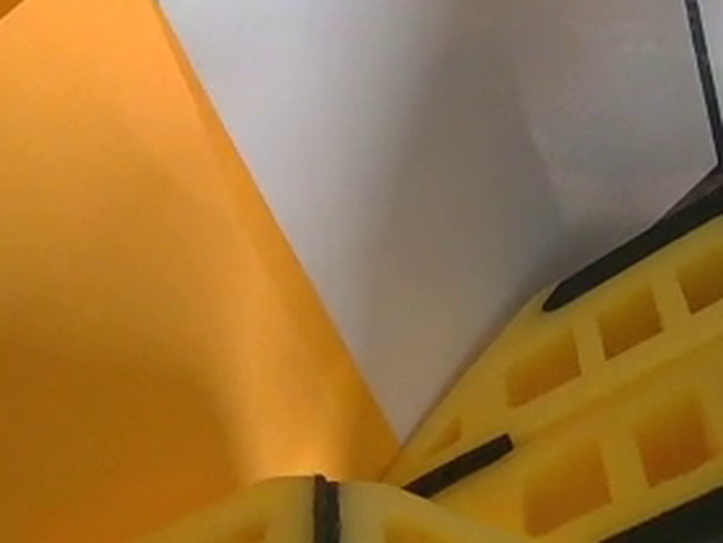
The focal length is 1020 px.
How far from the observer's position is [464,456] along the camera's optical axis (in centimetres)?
11.9

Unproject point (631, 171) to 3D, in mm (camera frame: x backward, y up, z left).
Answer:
(-162, 16, -42)

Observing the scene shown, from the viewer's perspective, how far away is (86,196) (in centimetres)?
9.4

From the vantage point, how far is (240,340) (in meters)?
0.108

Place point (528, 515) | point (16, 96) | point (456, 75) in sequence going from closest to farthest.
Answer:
point (16, 96) → point (528, 515) → point (456, 75)

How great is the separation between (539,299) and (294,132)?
4.3 centimetres

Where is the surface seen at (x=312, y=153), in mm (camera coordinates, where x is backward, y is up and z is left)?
(-116, 14, 6)

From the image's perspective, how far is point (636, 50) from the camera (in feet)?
0.524

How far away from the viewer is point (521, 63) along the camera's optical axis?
14.0cm

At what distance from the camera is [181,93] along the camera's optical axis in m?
0.100

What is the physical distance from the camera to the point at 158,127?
98 mm

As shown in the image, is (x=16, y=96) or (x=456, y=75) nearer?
(x=16, y=96)

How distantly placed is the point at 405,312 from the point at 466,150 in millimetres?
23

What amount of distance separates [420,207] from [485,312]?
2.0cm

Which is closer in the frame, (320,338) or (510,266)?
(320,338)

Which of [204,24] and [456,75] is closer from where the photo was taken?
[204,24]

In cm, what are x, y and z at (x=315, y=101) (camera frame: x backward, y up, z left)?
(-11.5, 2.0, 0.5)

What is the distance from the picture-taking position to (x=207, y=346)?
0.105 m

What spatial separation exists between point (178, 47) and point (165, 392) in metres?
0.035

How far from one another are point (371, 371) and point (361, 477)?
13 millimetres

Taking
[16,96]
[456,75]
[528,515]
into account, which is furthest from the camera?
[456,75]

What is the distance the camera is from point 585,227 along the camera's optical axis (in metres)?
0.154

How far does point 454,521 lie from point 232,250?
0.038 m
